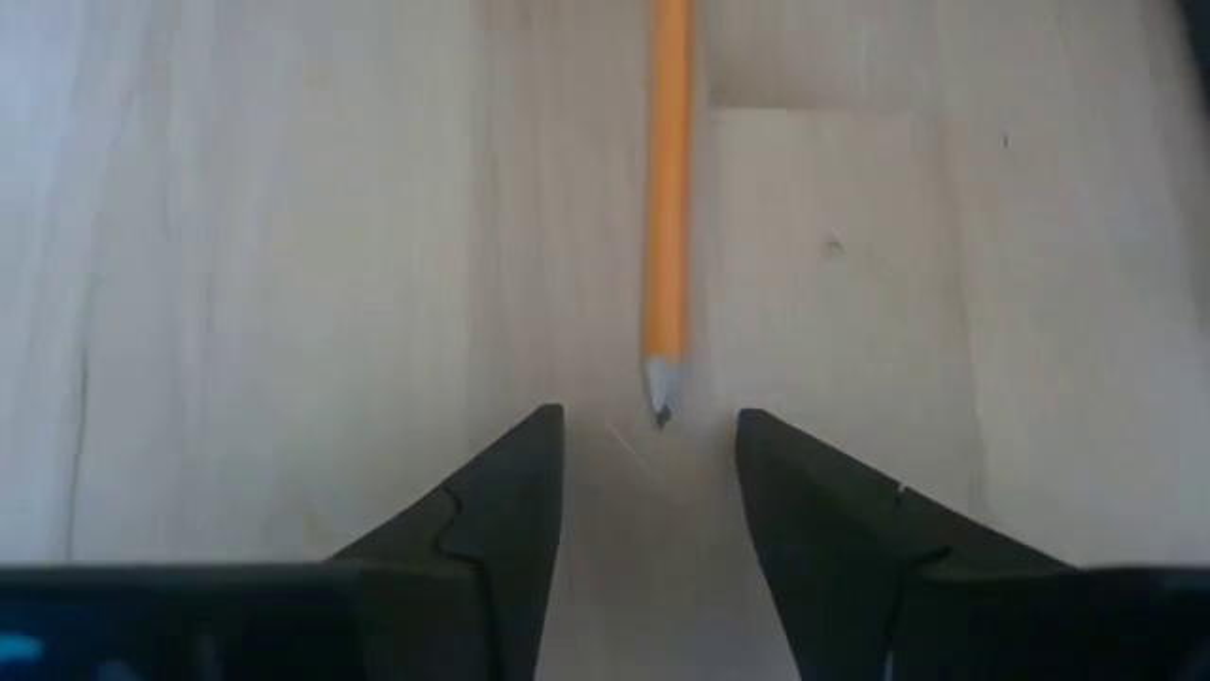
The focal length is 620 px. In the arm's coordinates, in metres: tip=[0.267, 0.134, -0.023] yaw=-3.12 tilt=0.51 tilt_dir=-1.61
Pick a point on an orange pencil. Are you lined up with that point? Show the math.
Orange pencil: pixel (666, 331)
Spot straight below the gripper: (662, 446)
Error right in the picture ≈ 0.000 m
Error up in the picture ≈ 0.020 m
Picture right, in the arm's axes = (cos(yaw), sin(yaw)) = (cos(-3.12), sin(-3.12)) = (-1.000, -0.022)
Picture up, in the arm's axes = (-sin(yaw), cos(yaw)) = (0.022, -1.000)
Move = error right × picture right + error up × picture up = 0.000 × (-1.000, -0.022) + 0.020 × (0.022, -1.000) = (0.000, -0.020) m
Target = tip + move = (0.267, 0.134) + (0.000, -0.020) = (0.267, 0.114) m
Distance to move = √(0.000² + (-0.020)²) = 0.02000 m
Lined up (within 0.02 m)? 0.02000 ≥ 0.02, so no
